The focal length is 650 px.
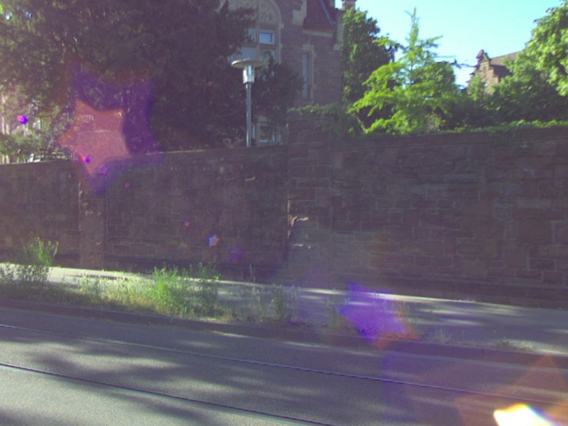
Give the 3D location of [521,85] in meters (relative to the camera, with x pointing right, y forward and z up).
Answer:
(23.87, 73.68, 12.90)

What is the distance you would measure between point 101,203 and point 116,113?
789 centimetres

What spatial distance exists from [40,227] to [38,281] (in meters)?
4.68

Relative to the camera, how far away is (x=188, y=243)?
468 inches

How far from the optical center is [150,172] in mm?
12308

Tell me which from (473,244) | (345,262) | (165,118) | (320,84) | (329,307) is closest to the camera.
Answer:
(329,307)

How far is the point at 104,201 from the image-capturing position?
12.7 metres

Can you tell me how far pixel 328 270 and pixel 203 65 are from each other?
29.3 feet

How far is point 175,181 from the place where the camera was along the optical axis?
12.0 metres

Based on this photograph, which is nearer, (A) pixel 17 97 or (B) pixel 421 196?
(B) pixel 421 196

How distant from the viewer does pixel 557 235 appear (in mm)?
9292

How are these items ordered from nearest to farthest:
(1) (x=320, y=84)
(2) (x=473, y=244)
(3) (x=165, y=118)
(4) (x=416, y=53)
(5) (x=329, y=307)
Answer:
(5) (x=329, y=307) < (2) (x=473, y=244) < (3) (x=165, y=118) < (1) (x=320, y=84) < (4) (x=416, y=53)

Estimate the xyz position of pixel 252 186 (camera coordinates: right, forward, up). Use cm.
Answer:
(-55, 1128, 44)

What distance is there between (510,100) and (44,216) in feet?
228

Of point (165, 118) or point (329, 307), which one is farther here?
point (165, 118)

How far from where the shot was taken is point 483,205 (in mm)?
9715

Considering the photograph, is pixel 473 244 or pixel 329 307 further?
pixel 473 244

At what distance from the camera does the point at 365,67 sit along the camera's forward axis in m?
65.0

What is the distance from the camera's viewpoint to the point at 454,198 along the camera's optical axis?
985 cm

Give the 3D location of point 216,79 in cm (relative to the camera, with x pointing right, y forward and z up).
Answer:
(-188, 1797, 359)

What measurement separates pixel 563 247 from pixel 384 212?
2.31 metres

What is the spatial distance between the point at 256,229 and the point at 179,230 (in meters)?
1.61

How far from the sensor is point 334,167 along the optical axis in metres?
10.7
